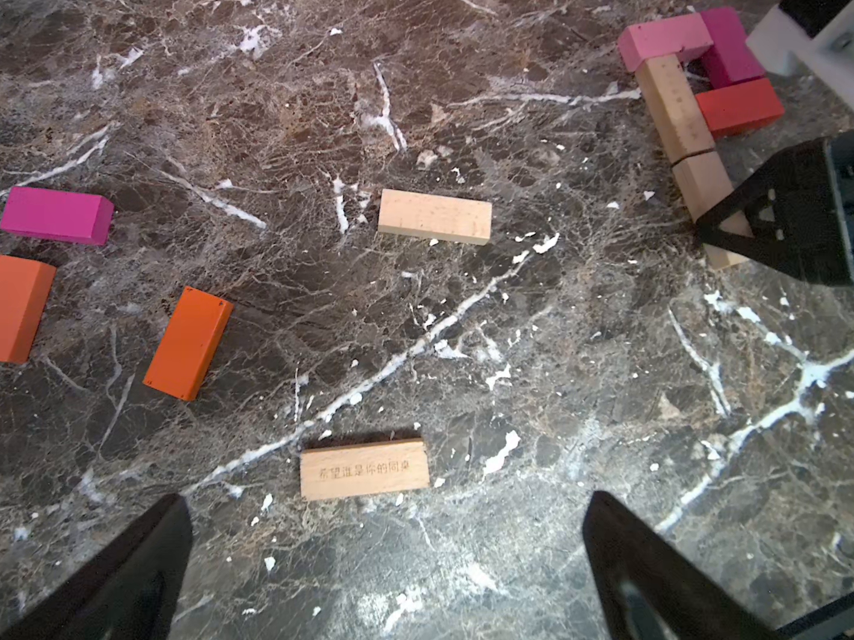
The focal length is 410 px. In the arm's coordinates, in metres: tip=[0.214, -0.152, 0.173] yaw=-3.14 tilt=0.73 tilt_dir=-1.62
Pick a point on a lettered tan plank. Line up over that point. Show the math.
Lettered tan plank: at (363, 469)
Going straight down, the gripper lands at: (371, 445)
Gap right in the image ≈ -0.005 m
Gap up in the image ≈ -0.013 m
Image right, in the arm's axes = (cos(yaw), sin(yaw)) = (cos(-3.14), sin(-3.14)) = (-1.000, -0.002)
Image up, in the arm's axes = (-sin(yaw), cos(yaw)) = (0.002, -1.000)
Move = gap right * image right + gap up * image up = -0.005 * (-1.000, -0.002) + (-0.013) * (0.002, -1.000) = (0.005, 0.013) m
New position = tip + move = (0.214, -0.152) + (0.005, 0.013) = (0.219, -0.139) m
Length of the move = sqrt(0.005^2 + 0.013^2) = 0.014 m
Lined up before moving (within 0.02 m)? 0.014 < 0.02, so yes
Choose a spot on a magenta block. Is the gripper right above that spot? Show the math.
Magenta block: at (732, 65)
Going straight down, the gripper lands at: (371, 445)
Gap right in the image ≈ 0.269 m
Gap up in the image ≈ 0.250 m
Image right, in the arm's axes = (cos(yaw), sin(yaw)) = (cos(-3.14), sin(-3.14)) = (-1.000, -0.002)
Image up, in the arm's axes = (-sin(yaw), cos(yaw)) = (0.002, -1.000)
Move = gap right * image right + gap up * image up = 0.269 * (-1.000, -0.002) + 0.250 * (0.002, -1.000) = (-0.269, -0.251) m
New position = tip + move = (0.214, -0.152) + (-0.269, -0.251) = (-0.055, -0.403) m
Length of the move = sqrt((-0.269)^2 + (-0.251)^2) = 0.368 m
Lined up (within 0.02 m)? 0.368 >= 0.02, so no
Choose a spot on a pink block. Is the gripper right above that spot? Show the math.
Pink block: at (41, 213)
Going straight down, the gripper lands at: (371, 445)
Gap right in the image ≈ -0.215 m
Gap up in the image ≈ 0.134 m
Image right, in the arm's axes = (cos(yaw), sin(yaw)) = (cos(-3.14), sin(-3.14)) = (-1.000, -0.002)
Image up, in the arm's axes = (-sin(yaw), cos(yaw)) = (0.002, -1.000)
Move = gap right * image right + gap up * image up = -0.215 * (-1.000, -0.002) + 0.134 * (0.002, -1.000) = (0.215, -0.134) m
New position = tip + move = (0.214, -0.152) + (0.215, -0.134) = (0.429, -0.286) m
Length of the move = sqrt(0.215^2 + (-0.134)^2) = 0.253 m
Lined up (within 0.02 m)? 0.253 >= 0.02, so no
